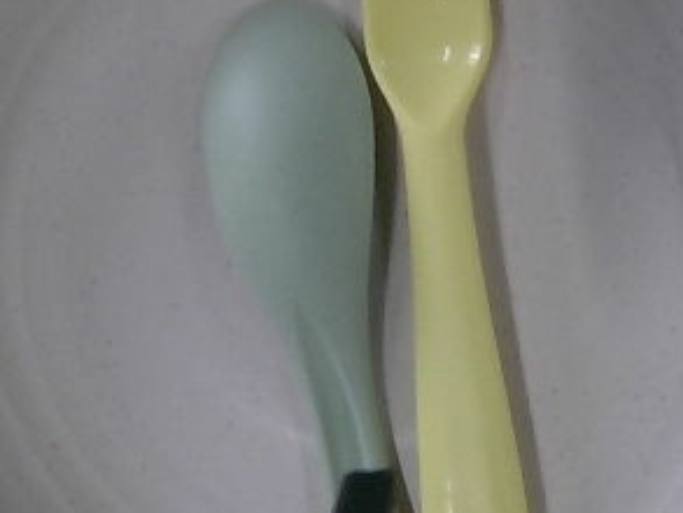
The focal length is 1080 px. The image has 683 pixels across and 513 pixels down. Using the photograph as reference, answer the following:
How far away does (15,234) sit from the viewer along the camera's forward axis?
0.785 ft

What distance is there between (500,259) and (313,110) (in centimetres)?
4.8

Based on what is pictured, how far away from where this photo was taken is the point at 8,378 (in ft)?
0.801

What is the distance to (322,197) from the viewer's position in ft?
0.706

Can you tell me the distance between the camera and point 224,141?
0.724 feet

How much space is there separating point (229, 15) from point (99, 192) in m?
0.047

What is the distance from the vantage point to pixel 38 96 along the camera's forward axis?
0.232 m

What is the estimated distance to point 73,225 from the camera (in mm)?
239

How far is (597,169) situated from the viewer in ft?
0.690

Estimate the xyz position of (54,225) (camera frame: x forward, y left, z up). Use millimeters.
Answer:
(239, 60, 7)

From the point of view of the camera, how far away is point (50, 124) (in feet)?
0.765

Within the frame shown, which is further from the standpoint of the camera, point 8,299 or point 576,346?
point 8,299

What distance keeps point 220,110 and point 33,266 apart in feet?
0.179

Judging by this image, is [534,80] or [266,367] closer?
[534,80]

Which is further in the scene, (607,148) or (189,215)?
(189,215)

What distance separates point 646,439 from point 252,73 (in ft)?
0.351

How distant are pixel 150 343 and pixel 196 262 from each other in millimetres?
21

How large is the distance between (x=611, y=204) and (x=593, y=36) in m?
0.034

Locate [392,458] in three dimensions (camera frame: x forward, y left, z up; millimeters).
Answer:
(230, -11, -41)

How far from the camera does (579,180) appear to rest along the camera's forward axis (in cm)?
21.2

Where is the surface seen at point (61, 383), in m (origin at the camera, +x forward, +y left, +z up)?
(0.245, 0.059, -0.026)
